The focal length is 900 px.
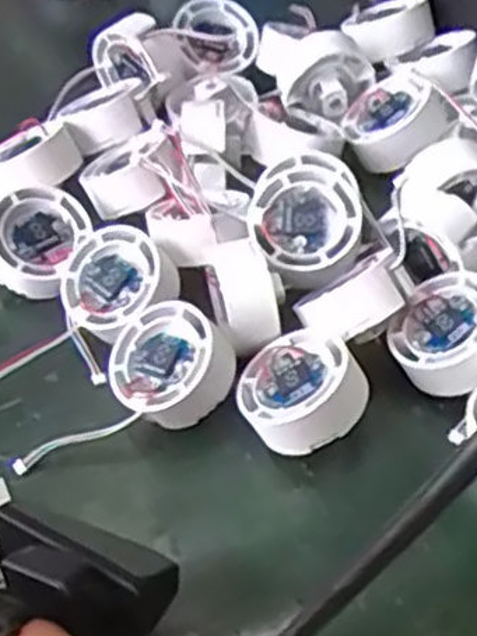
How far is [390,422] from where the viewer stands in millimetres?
419

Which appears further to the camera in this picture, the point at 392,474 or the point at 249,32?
the point at 249,32

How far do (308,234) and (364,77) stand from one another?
0.154 meters

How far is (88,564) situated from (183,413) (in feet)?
0.343

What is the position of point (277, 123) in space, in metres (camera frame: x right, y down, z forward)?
(0.021, -0.105, 0.508)

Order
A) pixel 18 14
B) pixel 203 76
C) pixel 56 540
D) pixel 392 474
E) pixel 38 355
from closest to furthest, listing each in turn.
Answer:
pixel 56 540
pixel 392 474
pixel 38 355
pixel 203 76
pixel 18 14

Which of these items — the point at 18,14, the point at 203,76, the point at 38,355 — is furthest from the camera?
the point at 18,14

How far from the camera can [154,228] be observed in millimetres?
463

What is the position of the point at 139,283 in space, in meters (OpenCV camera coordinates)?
(-0.048, -0.016, 0.440)

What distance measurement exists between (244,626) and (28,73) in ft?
1.618

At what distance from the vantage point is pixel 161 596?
325 millimetres

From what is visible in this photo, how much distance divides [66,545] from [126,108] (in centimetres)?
28.3

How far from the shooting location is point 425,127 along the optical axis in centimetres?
50.2

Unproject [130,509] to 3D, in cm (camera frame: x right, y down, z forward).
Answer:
(-4.8, 8.5, 39.0)

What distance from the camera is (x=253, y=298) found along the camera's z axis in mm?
419

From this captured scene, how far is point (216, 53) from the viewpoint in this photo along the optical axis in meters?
0.580

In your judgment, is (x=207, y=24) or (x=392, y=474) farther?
(x=207, y=24)

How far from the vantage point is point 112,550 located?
0.324 metres

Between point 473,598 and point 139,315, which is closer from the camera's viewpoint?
point 473,598

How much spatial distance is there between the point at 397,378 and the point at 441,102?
17.7 centimetres

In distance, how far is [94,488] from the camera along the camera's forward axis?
1.321ft

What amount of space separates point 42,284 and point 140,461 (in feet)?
0.371

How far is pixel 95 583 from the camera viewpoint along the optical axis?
310 mm
